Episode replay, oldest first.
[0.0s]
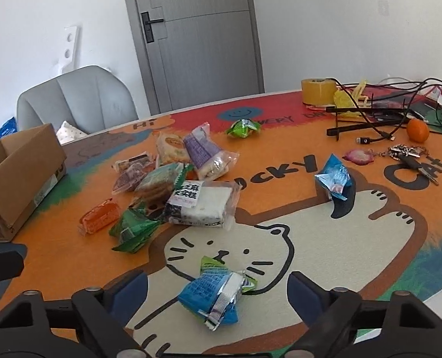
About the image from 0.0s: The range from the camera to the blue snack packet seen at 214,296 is 0.183m.
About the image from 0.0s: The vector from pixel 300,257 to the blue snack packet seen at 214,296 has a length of 0.091m.
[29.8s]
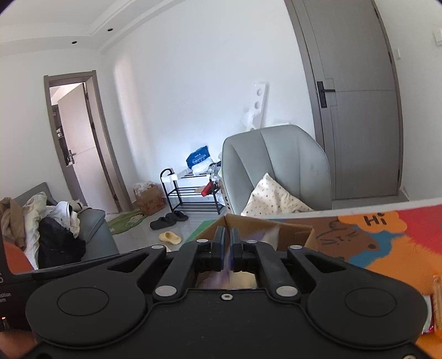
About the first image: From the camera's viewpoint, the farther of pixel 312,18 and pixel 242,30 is pixel 242,30.
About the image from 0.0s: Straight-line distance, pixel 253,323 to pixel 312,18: 1.333m.
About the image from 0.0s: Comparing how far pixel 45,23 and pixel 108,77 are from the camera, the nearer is pixel 108,77.
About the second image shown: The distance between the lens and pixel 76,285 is 0.048m.
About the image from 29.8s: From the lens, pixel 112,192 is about 2.527m away.
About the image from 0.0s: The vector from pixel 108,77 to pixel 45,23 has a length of 1.165m.
